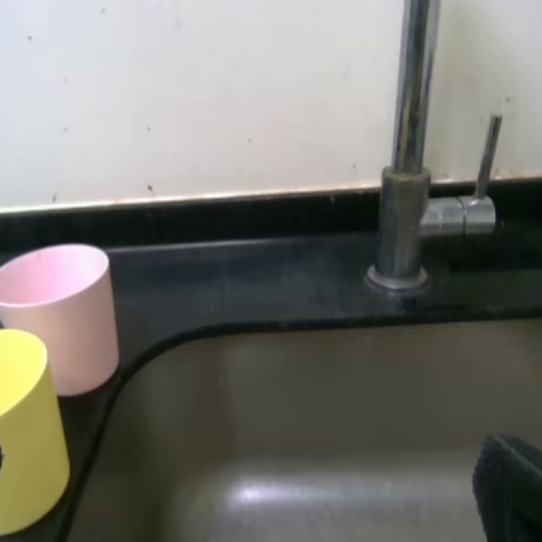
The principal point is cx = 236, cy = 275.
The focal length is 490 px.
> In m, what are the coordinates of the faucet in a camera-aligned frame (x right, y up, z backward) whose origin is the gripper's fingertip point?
(0.130, 0.128, -0.273)
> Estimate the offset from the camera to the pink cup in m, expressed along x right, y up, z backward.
(-0.108, -0.023, -0.294)
